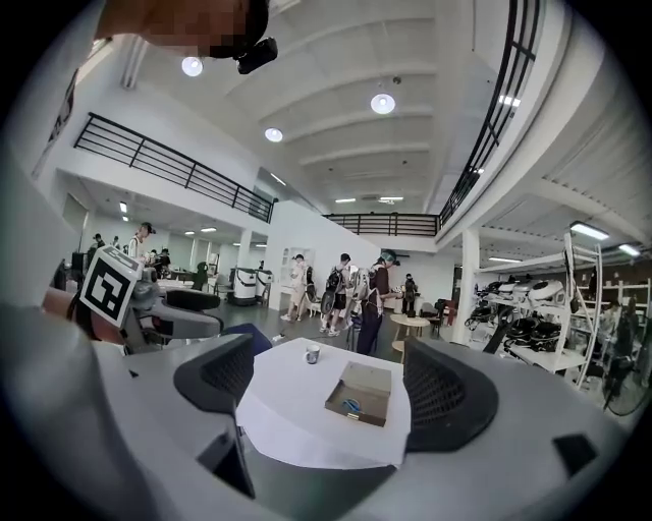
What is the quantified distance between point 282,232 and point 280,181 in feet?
10.024

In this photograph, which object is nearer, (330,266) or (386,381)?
(386,381)

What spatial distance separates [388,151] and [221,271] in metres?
11.000

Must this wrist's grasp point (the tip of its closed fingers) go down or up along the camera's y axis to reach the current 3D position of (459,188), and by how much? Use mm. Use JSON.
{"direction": "up", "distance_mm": 1829}

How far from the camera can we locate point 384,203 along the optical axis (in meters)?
8.290

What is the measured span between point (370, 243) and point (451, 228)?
206.1cm

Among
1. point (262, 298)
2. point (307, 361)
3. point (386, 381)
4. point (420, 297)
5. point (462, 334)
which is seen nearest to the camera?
point (386, 381)

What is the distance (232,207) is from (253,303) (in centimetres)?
306.0

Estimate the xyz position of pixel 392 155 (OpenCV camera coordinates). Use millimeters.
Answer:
(2607, -4301, 5167)

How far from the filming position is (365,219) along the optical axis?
18.789ft

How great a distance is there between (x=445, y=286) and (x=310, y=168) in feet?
25.594

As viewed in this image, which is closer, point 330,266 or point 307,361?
point 307,361

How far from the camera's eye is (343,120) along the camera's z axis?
4027 mm

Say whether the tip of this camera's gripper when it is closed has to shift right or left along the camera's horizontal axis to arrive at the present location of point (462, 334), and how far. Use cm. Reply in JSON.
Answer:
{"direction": "right", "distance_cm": 238.4}

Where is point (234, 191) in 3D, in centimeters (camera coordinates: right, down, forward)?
(-299.6, -228.3, 428.2)

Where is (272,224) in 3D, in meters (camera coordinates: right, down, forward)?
(-1.974, -1.362, 5.256)

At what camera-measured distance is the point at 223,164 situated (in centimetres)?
373.7

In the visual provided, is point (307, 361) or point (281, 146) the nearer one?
point (307, 361)

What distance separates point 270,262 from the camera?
16.480 feet

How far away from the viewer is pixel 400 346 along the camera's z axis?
2.063 metres

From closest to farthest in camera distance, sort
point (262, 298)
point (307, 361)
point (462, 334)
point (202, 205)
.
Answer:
point (307, 361) < point (462, 334) < point (202, 205) < point (262, 298)

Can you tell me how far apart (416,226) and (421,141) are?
3184mm

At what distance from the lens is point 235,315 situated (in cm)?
315.2

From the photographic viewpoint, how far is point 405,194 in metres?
7.458

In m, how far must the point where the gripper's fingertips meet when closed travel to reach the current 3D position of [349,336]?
3.329

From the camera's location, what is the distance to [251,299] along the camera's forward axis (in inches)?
162.55

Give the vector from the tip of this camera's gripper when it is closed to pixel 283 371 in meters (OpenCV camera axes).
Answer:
(-0.212, 0.496, 0.553)
